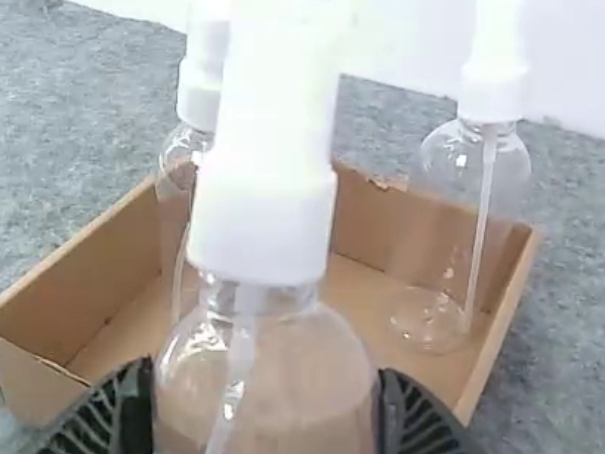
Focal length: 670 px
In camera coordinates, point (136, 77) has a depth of 19.6 inches.
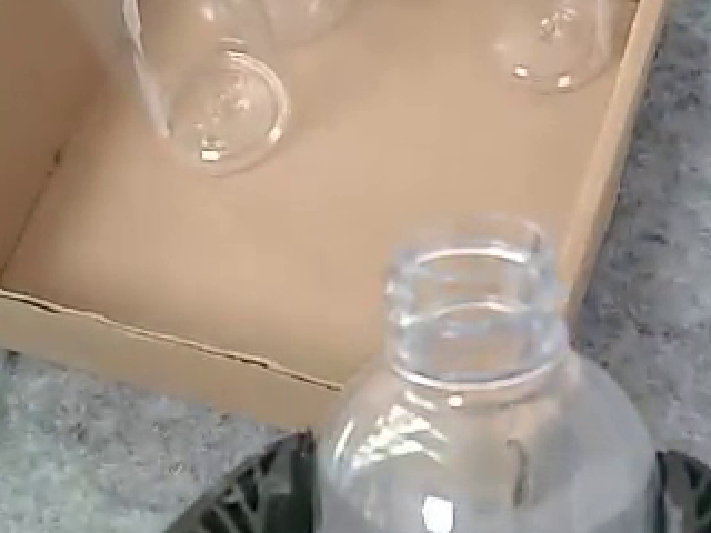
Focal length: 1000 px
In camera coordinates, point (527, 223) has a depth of 10.3 inches.
